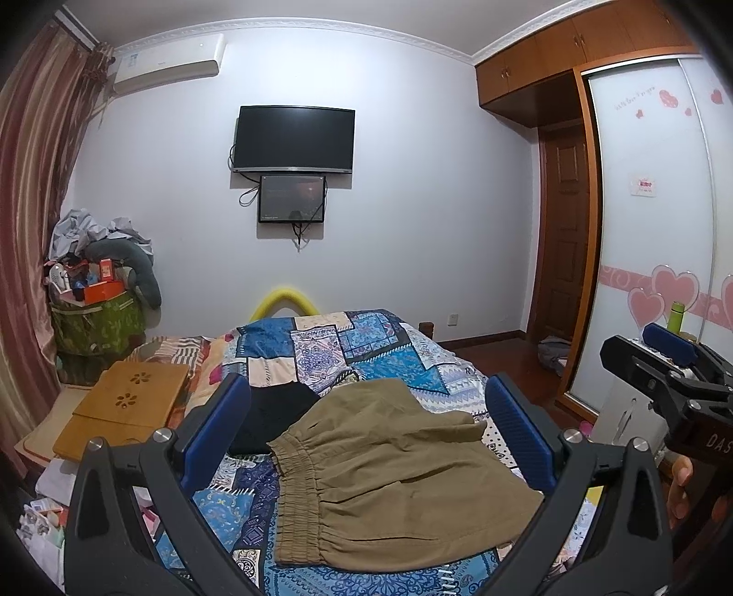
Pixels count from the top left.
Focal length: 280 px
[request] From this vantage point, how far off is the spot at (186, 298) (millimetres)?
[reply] 1522 millimetres from the camera.
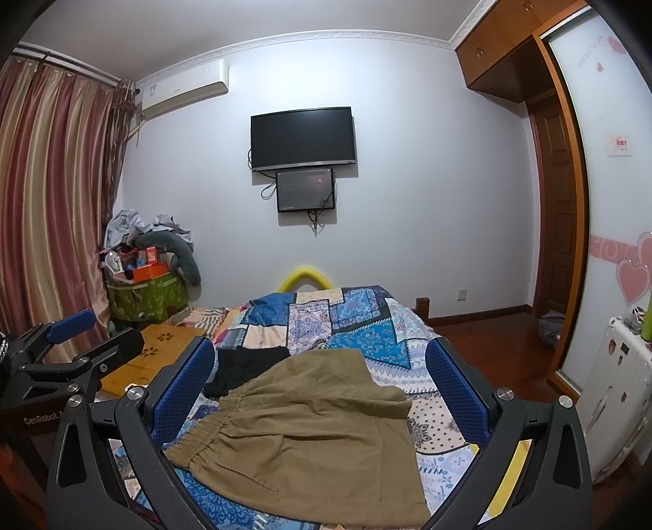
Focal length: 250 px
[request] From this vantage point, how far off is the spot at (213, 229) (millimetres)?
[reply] 1798 millimetres from the camera.
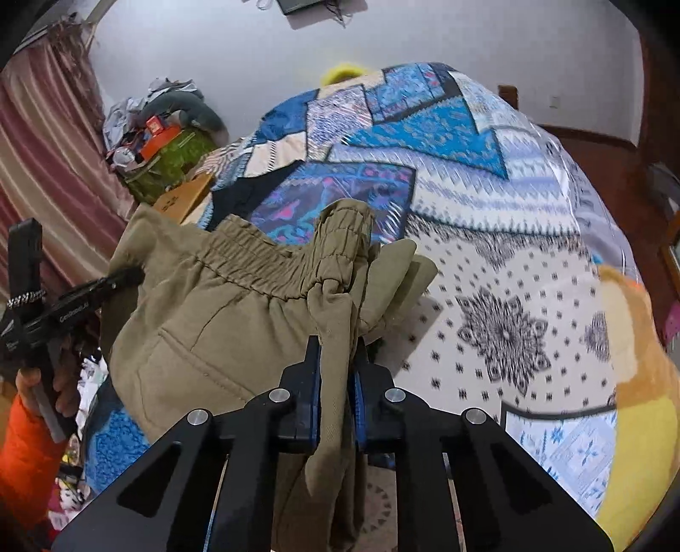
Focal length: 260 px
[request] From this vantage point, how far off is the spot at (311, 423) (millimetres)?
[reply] 67 millimetres from the camera.
